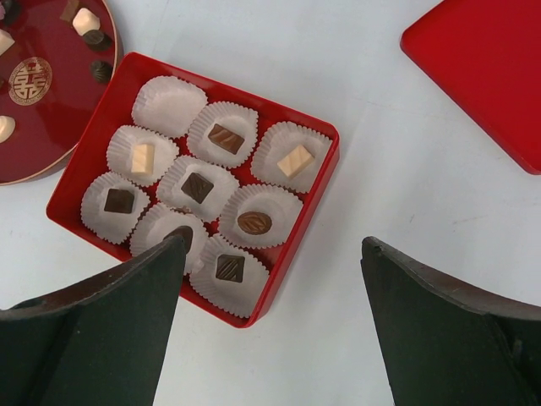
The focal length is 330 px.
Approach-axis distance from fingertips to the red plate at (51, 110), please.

About 11.3 inches

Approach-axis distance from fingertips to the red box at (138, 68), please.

About 10.4 inches

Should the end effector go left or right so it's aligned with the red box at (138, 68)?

Left

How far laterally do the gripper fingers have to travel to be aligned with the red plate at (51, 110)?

Left: 11.5 inches

